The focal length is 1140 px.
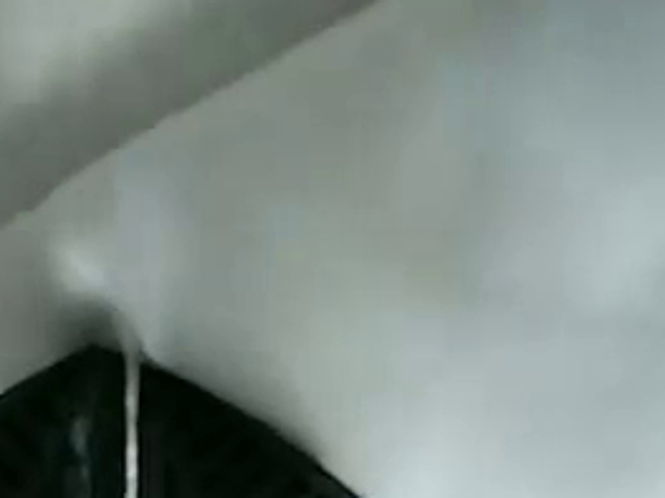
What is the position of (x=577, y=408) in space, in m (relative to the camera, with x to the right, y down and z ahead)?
(0.028, 0.018, 0.137)

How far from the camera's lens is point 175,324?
131 millimetres

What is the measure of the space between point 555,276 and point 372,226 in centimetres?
2.0

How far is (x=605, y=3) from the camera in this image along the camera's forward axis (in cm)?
11.0

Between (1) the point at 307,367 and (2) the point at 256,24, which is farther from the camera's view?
(1) the point at 307,367

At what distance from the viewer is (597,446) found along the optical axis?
14.0cm

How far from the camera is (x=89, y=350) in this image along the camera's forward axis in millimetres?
131

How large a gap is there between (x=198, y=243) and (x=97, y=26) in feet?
0.092

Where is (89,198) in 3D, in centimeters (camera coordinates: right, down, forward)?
(-2.6, -0.5, 12.2)

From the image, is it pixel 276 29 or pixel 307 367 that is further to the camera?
pixel 307 367

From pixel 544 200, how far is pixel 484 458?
0.036 m

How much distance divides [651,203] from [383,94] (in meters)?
0.030

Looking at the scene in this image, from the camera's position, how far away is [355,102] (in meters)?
0.116

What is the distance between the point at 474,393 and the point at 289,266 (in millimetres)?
27

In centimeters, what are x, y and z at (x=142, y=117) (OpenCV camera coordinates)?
(-1.9, -1.4, 11.5)

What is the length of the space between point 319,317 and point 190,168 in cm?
2.3

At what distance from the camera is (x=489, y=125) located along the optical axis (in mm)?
117

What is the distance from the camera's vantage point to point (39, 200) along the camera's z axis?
0.120m

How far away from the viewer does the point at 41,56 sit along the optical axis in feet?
0.359

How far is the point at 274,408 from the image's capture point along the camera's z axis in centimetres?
13.7
